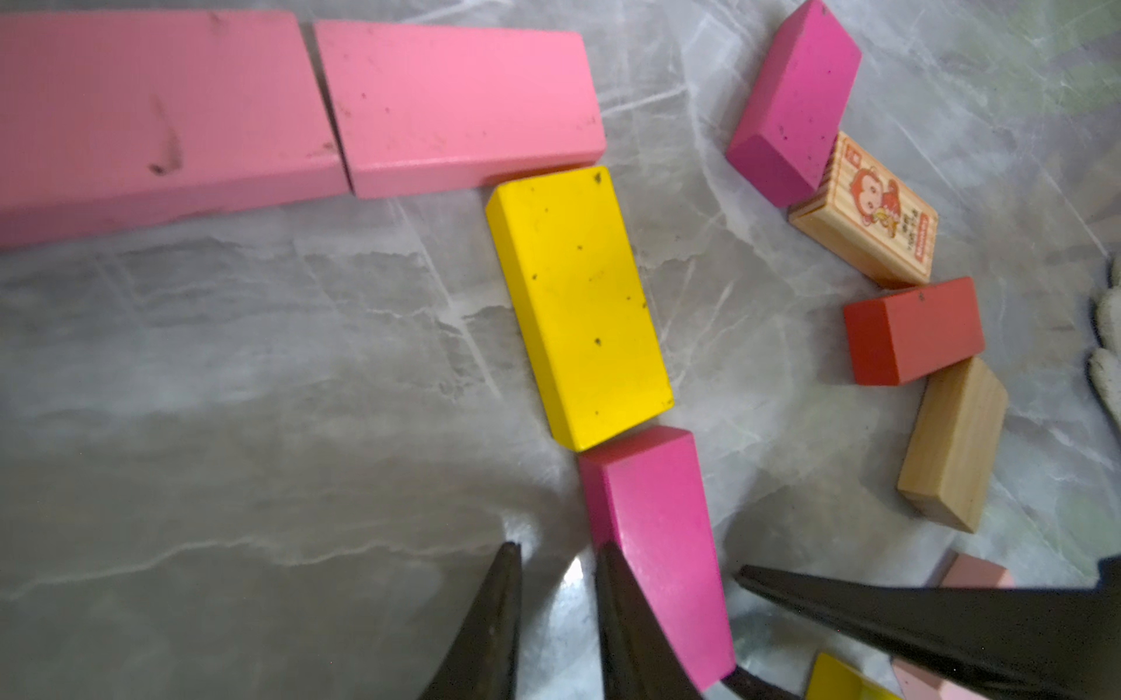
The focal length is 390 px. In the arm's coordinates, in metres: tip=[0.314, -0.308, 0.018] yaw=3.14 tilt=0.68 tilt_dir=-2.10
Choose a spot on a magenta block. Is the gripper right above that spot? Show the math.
Magenta block: pixel (654, 545)
Where the gripper would land: (547, 556)
Error right in the picture ≈ 0.022 m
Error up in the picture ≈ 0.004 m
Picture right, in the arm's axes = (cos(yaw), sin(yaw)) = (cos(3.14), sin(3.14)) = (-1.000, 0.002)
Picture up, in the arm's axes = (-sin(yaw), cos(yaw)) = (-0.002, -1.000)
Move = error right × picture right + error up × picture up = 0.022 × (-1.000, 0.002) + 0.004 × (-0.002, -1.000) = (-0.022, -0.004) m
Target = tip + move = (0.314, -0.308) + (-0.022, -0.004) = (0.292, -0.312) m
Distance to move = √((-0.022)² + (-0.004)²) = 0.022 m
Lined up (within 0.02 m)? 0.022 ≥ 0.02, so no
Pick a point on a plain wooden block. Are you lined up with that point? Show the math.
Plain wooden block: pixel (953, 445)
Where the gripper would land: (547, 556)
Error right in the picture ≈ 0.159 m
Error up in the picture ≈ 0.019 m
Picture right, in the arm's axes = (cos(yaw), sin(yaw)) = (cos(3.14), sin(3.14)) = (-1.000, 0.002)
Picture up, in the arm's axes = (-sin(yaw), cos(yaw)) = (-0.002, -1.000)
Move = error right × picture right + error up × picture up = 0.159 × (-1.000, 0.002) + 0.019 × (-0.002, -1.000) = (-0.159, -0.019) m
Target = tip + move = (0.314, -0.308) + (-0.159, -0.019) = (0.155, -0.327) m
Distance to move = √((-0.159)² + (-0.019)²) = 0.160 m
Lined up (within 0.02 m)? 0.160 ≥ 0.02, so no
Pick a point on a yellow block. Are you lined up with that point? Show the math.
Yellow block: pixel (580, 304)
Where the gripper would land: (547, 556)
Error right in the picture ≈ 0.002 m
Error up in the picture ≈ 0.059 m
Picture right, in the arm's axes = (cos(yaw), sin(yaw)) = (cos(3.14), sin(3.14)) = (-1.000, 0.002)
Picture up, in the arm's axes = (-sin(yaw), cos(yaw)) = (-0.002, -1.000)
Move = error right × picture right + error up × picture up = 0.002 × (-1.000, 0.002) + 0.059 × (-0.002, -1.000) = (-0.002, -0.059) m
Target = tip + move = (0.314, -0.308) + (-0.002, -0.059) = (0.312, -0.367) m
Distance to move = √((-0.002)² + (-0.059)²) = 0.059 m
Lined up (within 0.02 m)? 0.059 ≥ 0.02, so no
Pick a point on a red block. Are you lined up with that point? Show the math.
Red block: pixel (915, 331)
Where the gripper would land: (547, 556)
Error right in the picture ≈ 0.136 m
Error up in the picture ≈ 0.059 m
Picture right, in the arm's axes = (cos(yaw), sin(yaw)) = (cos(3.14), sin(3.14)) = (-1.000, 0.002)
Picture up, in the arm's axes = (-sin(yaw), cos(yaw)) = (-0.002, -1.000)
Move = error right × picture right + error up × picture up = 0.136 × (-1.000, 0.002) + 0.059 × (-0.002, -1.000) = (-0.136, -0.059) m
Target = tip + move = (0.314, -0.308) + (-0.136, -0.059) = (0.178, -0.367) m
Distance to move = √((-0.136)² + (-0.059)²) = 0.148 m
Lined up (within 0.02 m)? 0.148 ≥ 0.02, so no
